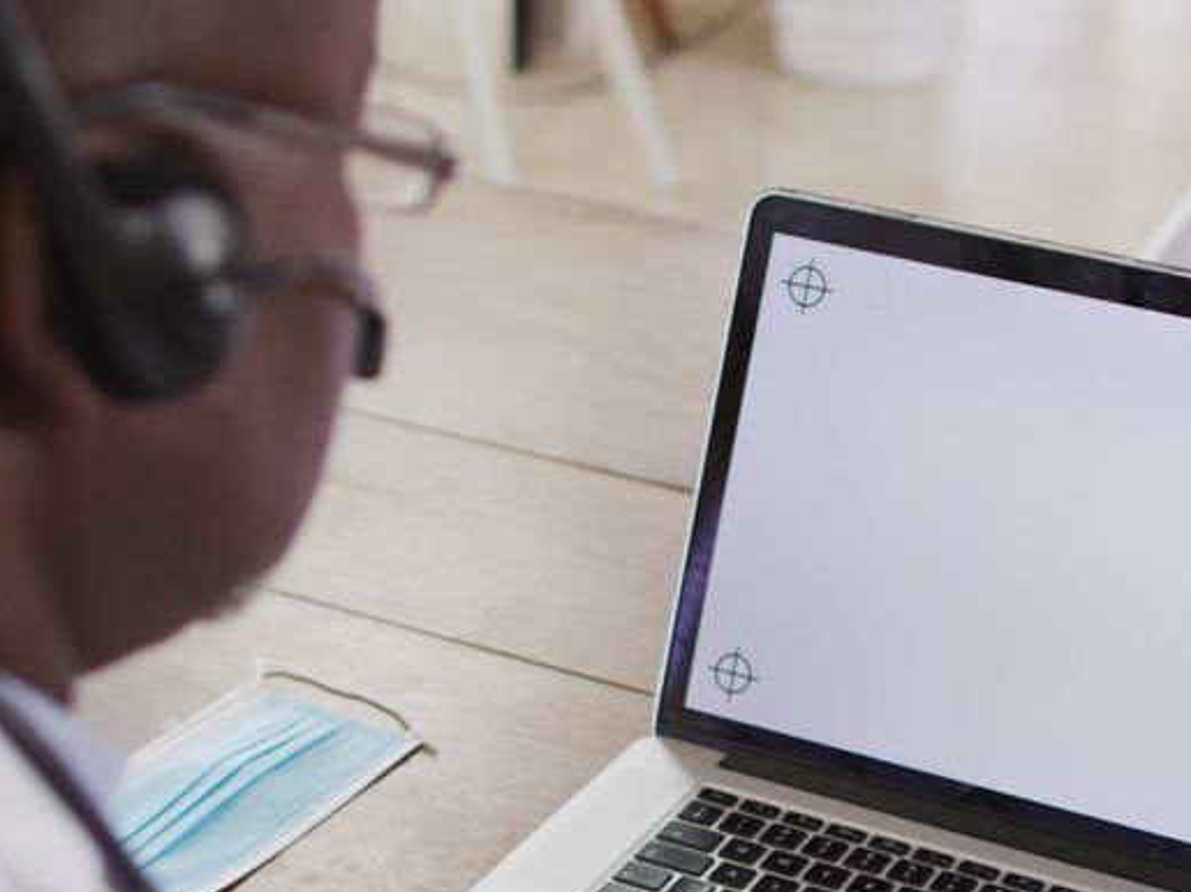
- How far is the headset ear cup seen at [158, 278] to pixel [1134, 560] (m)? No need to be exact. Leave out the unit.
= 0.5
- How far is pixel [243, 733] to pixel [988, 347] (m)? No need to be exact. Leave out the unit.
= 0.3
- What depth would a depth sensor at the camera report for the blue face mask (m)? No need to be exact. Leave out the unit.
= 1.4
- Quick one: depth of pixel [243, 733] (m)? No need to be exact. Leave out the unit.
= 1.4
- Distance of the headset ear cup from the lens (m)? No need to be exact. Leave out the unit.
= 1.0
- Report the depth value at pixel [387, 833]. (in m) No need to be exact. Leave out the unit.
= 1.4
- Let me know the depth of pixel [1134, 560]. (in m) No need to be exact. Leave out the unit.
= 1.3
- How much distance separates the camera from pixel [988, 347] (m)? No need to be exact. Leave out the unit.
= 1.4
